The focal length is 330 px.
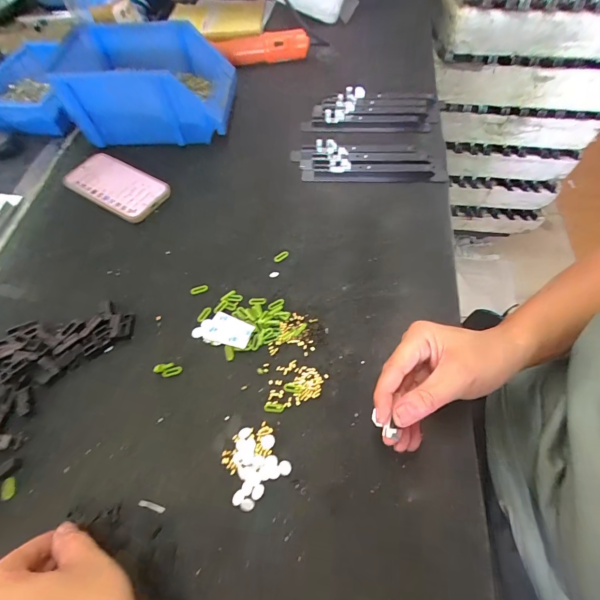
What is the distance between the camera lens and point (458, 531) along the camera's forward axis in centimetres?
27.8

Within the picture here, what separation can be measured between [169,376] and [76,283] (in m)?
0.193

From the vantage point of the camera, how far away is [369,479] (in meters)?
0.302

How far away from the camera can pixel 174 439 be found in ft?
1.085

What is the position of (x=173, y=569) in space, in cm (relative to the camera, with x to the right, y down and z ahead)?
(-10.8, 23.0, 28.1)

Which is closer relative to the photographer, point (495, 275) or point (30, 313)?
point (30, 313)

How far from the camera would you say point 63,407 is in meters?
0.348

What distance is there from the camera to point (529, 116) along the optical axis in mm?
826

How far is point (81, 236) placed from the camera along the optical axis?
1.516 feet

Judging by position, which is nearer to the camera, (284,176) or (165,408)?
(165,408)

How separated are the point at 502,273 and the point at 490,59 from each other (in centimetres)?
67.4

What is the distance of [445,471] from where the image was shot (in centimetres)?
29.8

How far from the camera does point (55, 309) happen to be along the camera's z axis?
409mm

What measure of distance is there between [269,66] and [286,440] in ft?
2.128

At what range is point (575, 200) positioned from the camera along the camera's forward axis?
152.3 centimetres

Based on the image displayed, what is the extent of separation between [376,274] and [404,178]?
163mm

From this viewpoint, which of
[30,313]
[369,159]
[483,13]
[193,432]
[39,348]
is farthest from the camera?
[483,13]

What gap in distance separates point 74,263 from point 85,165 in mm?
172

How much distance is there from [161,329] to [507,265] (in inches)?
47.55

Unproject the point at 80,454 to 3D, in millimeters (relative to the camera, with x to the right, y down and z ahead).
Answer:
(-218, 154, 329)

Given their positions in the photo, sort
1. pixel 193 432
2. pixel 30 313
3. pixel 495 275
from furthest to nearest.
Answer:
pixel 495 275
pixel 30 313
pixel 193 432

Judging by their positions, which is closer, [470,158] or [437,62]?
[437,62]

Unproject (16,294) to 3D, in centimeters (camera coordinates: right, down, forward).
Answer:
(-35.8, -0.7, 41.8)
